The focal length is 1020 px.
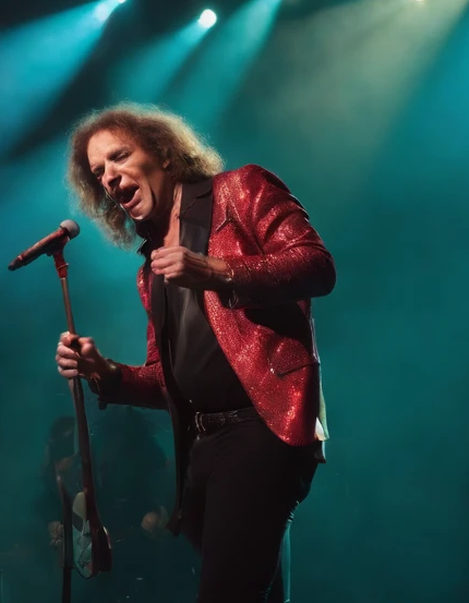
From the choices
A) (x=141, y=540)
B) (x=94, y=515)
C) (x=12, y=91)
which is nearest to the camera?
(x=94, y=515)

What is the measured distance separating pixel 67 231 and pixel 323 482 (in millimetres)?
5082

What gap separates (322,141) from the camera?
27.3 feet

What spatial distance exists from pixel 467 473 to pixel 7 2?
550 centimetres

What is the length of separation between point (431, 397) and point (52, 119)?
4363mm

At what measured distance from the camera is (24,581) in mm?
7117

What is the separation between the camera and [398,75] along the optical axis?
7958 millimetres

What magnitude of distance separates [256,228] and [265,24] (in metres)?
6.29

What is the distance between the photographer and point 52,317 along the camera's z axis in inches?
385

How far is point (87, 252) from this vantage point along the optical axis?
31.0 ft

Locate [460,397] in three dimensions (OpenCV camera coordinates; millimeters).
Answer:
(1587, 677, 7193)

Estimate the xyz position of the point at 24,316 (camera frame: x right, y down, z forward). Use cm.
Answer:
(-204, 15, 981)

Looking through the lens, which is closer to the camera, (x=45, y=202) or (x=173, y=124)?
(x=173, y=124)

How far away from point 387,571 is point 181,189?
512cm

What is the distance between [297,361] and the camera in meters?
2.27

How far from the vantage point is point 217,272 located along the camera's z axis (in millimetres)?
2138

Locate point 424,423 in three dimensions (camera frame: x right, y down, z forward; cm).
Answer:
(136, 88, 733)

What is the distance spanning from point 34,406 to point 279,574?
25.9 ft

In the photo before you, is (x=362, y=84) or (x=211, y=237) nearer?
(x=211, y=237)

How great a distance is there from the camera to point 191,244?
246cm

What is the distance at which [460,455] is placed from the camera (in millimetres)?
7101

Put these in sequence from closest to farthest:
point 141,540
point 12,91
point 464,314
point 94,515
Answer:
1. point 94,515
2. point 141,540
3. point 464,314
4. point 12,91

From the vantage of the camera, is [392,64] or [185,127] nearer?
[185,127]
